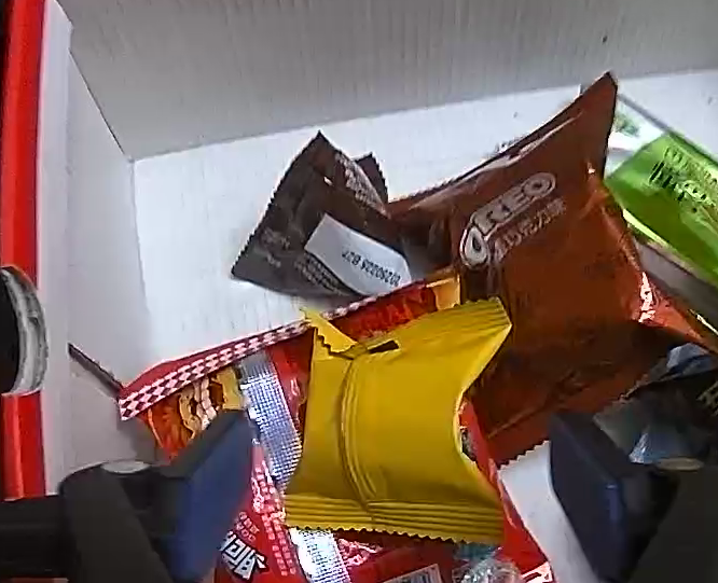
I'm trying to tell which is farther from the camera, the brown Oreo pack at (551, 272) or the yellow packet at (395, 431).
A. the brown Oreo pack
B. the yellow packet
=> A.
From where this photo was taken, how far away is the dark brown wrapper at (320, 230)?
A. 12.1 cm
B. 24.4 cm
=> B.
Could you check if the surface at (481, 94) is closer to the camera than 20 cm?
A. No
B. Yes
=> A.
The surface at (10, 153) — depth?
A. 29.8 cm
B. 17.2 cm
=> B.
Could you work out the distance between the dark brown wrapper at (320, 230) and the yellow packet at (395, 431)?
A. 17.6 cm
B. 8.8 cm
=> B.
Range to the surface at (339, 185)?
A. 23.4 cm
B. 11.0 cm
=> A.
